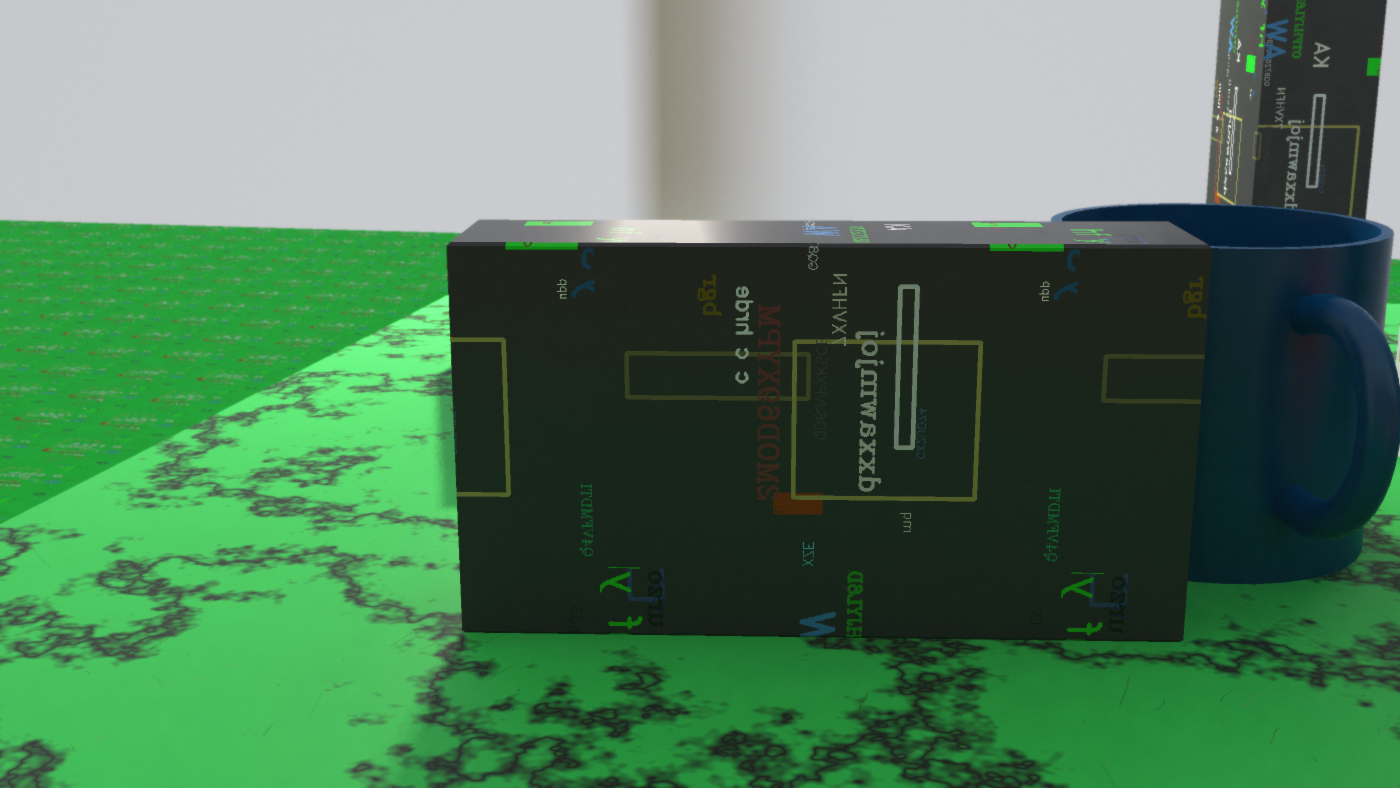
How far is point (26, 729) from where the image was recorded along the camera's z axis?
1.117ft

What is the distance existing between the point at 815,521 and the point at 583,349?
6.8 centimetres

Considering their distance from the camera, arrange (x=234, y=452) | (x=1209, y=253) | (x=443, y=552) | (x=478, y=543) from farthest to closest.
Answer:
(x=234, y=452)
(x=443, y=552)
(x=478, y=543)
(x=1209, y=253)

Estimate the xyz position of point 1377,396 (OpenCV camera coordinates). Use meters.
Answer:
(0.158, 0.001, 0.375)

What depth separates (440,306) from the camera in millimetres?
797

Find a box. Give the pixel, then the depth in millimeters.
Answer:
[827, 427], 374 millimeters

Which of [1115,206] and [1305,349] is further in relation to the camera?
[1115,206]

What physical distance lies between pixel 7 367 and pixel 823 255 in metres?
3.441

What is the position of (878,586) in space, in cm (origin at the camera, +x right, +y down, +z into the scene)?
(4.2, 4.6, 38.3)

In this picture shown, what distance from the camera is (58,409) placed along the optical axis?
3106 mm

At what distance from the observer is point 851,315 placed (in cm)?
36.7

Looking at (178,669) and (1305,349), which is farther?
(1305,349)

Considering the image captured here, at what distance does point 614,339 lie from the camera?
1.217 ft

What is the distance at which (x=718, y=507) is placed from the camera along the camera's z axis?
0.380 metres

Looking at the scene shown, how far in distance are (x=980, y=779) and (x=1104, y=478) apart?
0.291 ft

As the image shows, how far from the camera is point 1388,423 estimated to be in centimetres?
37.5

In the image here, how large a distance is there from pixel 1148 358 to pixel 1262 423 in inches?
2.45

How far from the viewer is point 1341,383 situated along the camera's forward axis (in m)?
0.414
